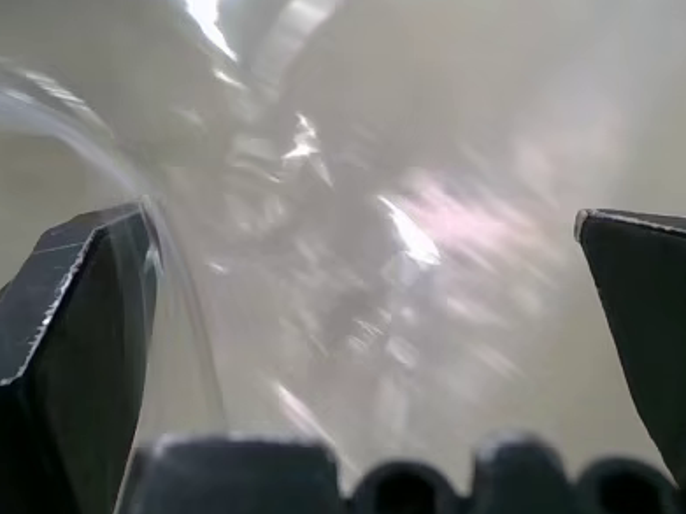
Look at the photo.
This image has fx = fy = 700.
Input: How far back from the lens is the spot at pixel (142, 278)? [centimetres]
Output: It's 9cm away.
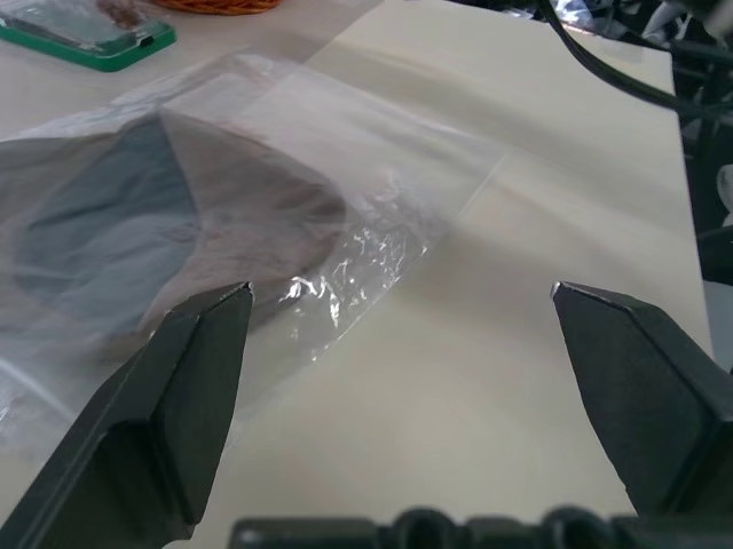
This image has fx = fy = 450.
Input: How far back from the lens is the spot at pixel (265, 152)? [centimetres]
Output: It's 31cm away.
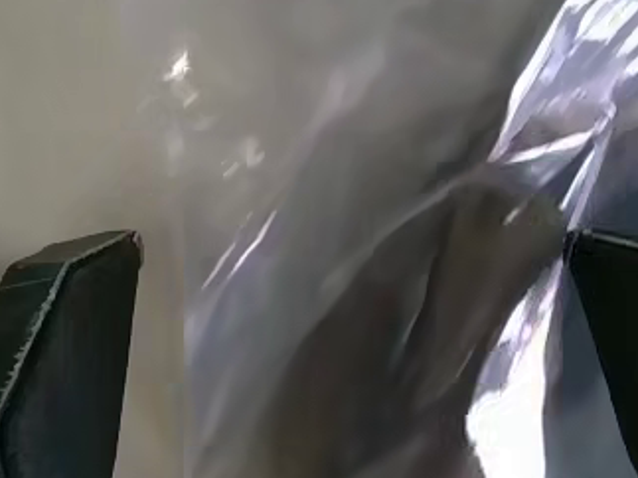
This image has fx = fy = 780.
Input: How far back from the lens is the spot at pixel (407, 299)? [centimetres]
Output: It's 10cm away.
